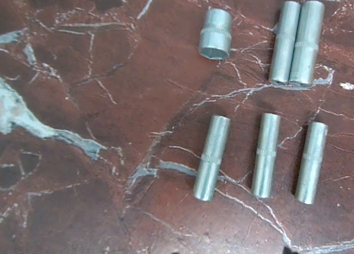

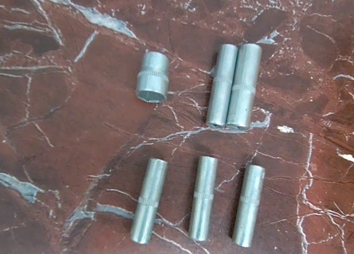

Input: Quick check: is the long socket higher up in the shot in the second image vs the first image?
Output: no
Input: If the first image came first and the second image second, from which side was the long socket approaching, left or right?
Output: right
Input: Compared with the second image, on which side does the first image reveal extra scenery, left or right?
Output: left
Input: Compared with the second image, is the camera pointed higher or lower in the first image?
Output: lower
